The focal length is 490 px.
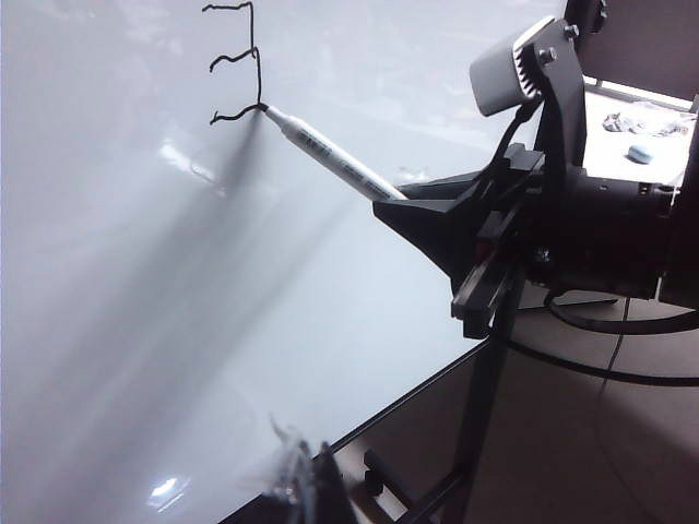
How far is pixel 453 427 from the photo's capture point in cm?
142.3

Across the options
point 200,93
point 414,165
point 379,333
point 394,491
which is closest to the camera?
point 200,93

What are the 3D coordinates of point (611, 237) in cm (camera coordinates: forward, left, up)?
(22.4, -11.3, 1.2)

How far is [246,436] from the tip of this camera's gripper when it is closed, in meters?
0.394

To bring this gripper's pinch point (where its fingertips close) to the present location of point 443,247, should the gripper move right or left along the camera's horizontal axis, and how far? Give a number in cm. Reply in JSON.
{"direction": "right", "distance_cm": 5.7}

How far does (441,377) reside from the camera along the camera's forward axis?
0.670 m

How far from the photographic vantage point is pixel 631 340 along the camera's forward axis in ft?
5.698

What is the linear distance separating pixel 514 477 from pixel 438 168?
1.110m

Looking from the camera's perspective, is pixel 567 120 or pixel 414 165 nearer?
pixel 567 120

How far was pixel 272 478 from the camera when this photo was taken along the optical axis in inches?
20.26

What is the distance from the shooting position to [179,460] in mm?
415

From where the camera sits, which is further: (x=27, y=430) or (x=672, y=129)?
(x=672, y=129)

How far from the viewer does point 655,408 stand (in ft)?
4.883

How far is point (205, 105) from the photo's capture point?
29.3cm

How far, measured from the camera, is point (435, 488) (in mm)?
907

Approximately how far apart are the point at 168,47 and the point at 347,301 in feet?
0.878

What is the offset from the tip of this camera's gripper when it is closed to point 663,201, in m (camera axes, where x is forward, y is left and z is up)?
(0.126, -0.144, 0.065)

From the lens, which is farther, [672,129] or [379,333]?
[672,129]

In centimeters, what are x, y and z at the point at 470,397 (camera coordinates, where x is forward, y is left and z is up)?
(83.0, -18.6, -22.5)

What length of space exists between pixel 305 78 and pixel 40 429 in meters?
0.286

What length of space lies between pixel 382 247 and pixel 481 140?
148mm

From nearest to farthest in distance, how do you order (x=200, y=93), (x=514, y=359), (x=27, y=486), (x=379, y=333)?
(x=200, y=93), (x=27, y=486), (x=379, y=333), (x=514, y=359)

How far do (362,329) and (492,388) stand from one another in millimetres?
390

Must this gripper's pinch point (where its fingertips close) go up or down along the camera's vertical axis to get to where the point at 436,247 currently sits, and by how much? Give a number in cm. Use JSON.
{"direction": "up", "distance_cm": 4.7}

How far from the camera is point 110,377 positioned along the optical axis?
335mm

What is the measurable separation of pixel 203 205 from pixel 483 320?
19.8 cm

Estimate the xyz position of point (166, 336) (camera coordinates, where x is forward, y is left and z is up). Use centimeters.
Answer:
(34.9, 13.5, -5.2)
